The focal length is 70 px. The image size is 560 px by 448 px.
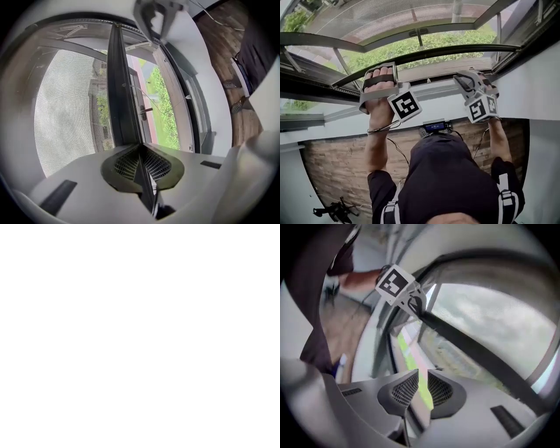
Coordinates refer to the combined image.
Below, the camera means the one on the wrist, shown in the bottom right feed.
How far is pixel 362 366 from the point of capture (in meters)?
0.81

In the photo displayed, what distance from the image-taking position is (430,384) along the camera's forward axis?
90 mm

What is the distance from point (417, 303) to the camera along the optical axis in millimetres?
235

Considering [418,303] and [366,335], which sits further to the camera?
[366,335]

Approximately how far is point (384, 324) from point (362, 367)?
88.8 centimetres

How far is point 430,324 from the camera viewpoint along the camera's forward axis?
22.5 cm

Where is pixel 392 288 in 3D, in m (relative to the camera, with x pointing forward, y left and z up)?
(0.129, 0.069, 0.119)

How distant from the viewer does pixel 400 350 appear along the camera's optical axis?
0.48 m

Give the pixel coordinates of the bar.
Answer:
(468, 344)

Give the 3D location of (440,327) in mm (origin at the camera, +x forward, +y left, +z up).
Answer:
(188, -58, 32)

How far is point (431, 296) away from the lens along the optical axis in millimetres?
475

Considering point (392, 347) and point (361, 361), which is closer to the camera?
point (392, 347)

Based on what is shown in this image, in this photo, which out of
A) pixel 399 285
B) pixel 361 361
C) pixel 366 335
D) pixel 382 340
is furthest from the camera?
pixel 366 335

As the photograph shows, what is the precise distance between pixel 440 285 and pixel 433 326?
44.3cm

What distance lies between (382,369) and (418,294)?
3.255 feet

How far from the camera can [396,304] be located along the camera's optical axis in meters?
0.19

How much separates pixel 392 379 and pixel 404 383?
0.054 ft

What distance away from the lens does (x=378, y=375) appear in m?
0.84
